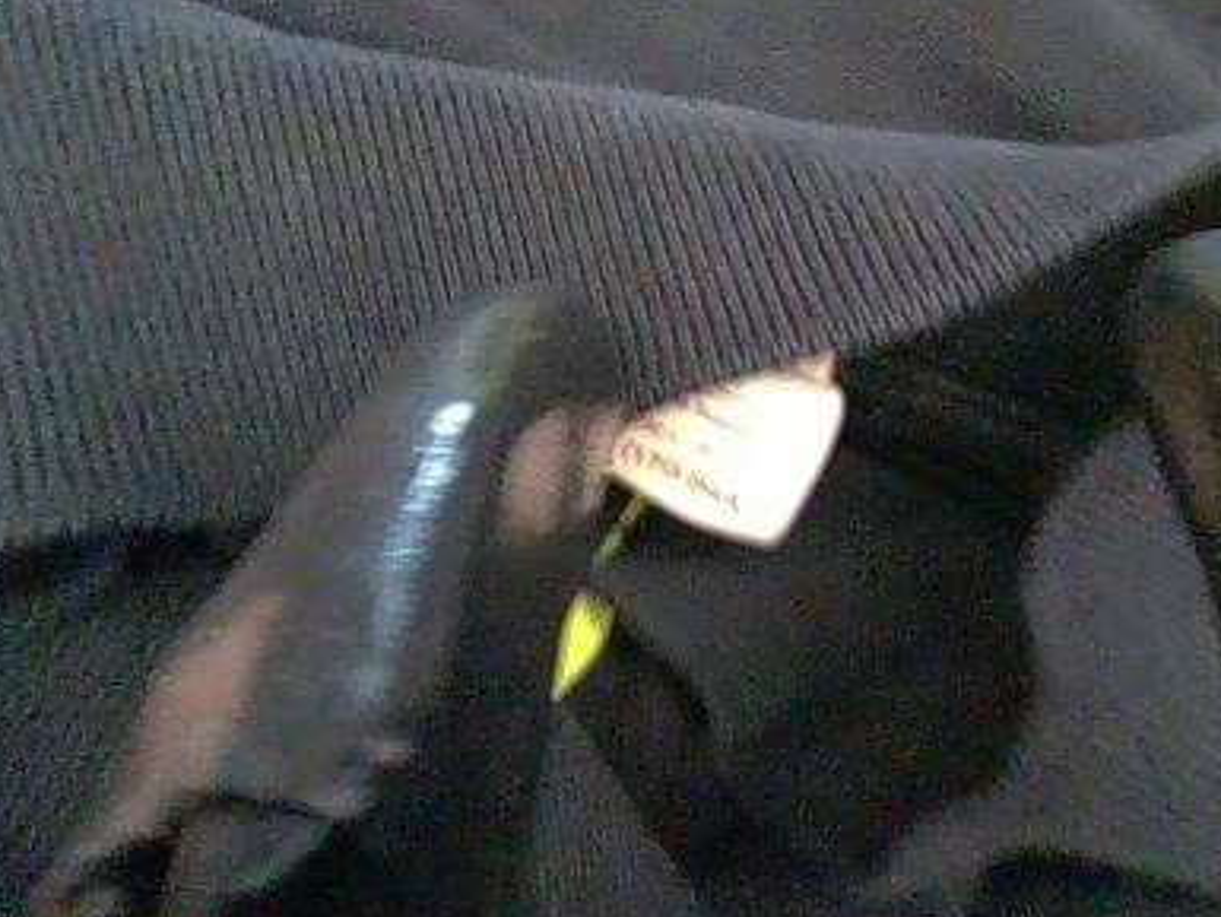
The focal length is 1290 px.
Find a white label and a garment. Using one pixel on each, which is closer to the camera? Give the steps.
White label: at (727, 458), depth ≈ 10.8 cm
Garment: at (474, 20), depth ≈ 13.8 cm
Compare the depths: 10.8 < 13.8
Closer to the camera: white label
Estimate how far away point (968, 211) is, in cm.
10.8
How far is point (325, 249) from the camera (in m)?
0.105
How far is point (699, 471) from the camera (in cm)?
10.8
